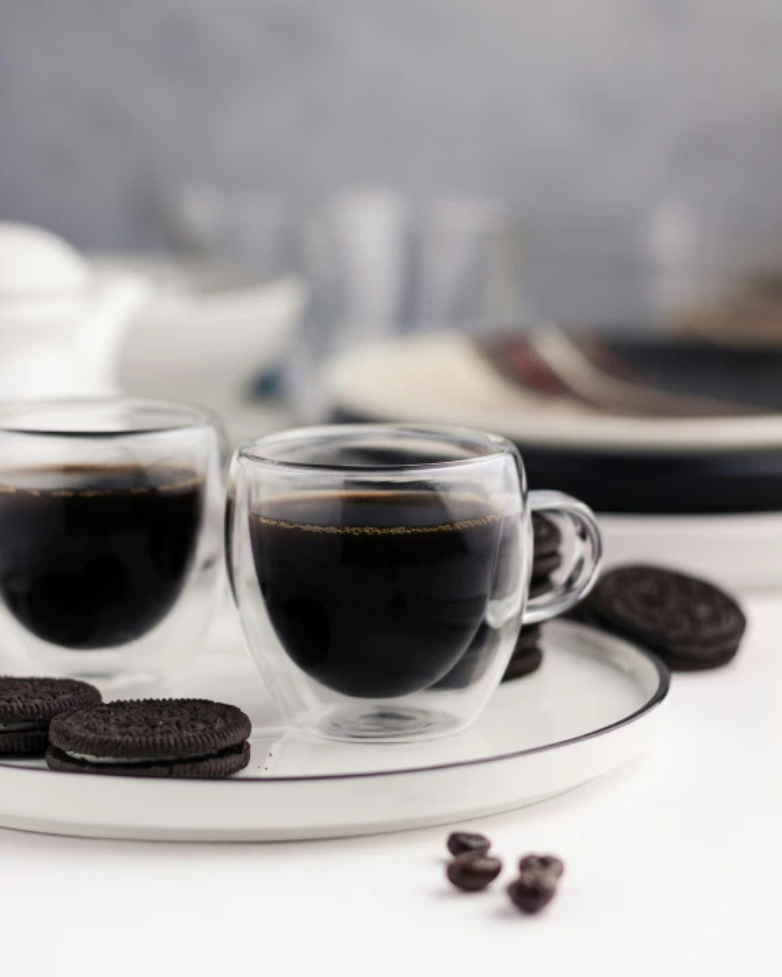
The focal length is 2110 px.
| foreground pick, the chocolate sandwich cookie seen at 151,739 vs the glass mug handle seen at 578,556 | the chocolate sandwich cookie |
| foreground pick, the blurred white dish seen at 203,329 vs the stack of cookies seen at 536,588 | the stack of cookies |
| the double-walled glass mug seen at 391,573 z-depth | 50.4 cm |
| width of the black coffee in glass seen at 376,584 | 5.6 cm |
